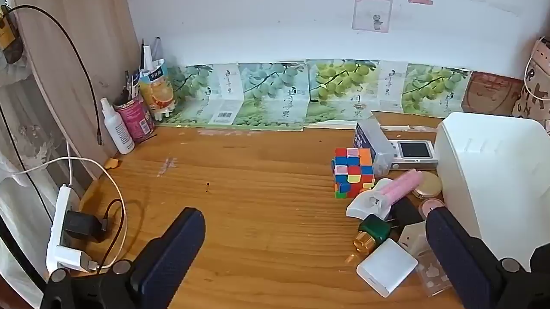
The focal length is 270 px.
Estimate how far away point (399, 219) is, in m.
0.349
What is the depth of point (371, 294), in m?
0.292
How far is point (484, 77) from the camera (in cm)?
52.8
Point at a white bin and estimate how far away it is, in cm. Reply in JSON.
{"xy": [511, 189], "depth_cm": 39.2}
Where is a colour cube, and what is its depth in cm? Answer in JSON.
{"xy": [351, 166], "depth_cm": 39.2}
